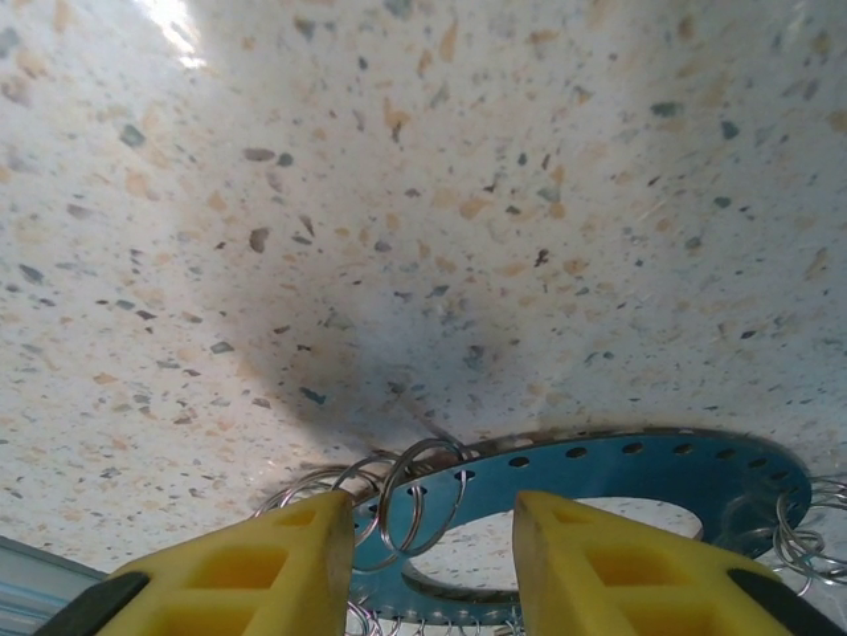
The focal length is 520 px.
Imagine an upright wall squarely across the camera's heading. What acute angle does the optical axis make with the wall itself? 47 deg
